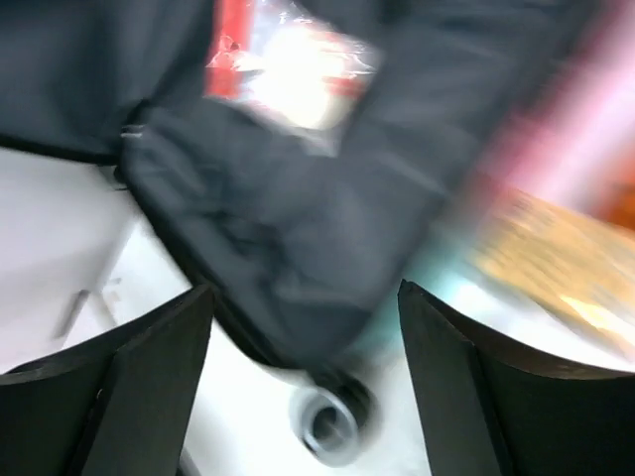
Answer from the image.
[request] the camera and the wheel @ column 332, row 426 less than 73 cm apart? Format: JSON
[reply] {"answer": true}
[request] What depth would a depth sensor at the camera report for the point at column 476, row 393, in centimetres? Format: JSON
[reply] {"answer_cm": 7.6}
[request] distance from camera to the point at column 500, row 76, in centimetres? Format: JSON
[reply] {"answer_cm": 28.4}
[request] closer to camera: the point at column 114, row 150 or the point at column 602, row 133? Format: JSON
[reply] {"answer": "point at column 602, row 133"}
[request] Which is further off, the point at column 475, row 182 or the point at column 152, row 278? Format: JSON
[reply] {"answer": "point at column 152, row 278"}
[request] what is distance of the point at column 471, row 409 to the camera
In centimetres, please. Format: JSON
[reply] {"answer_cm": 7.8}
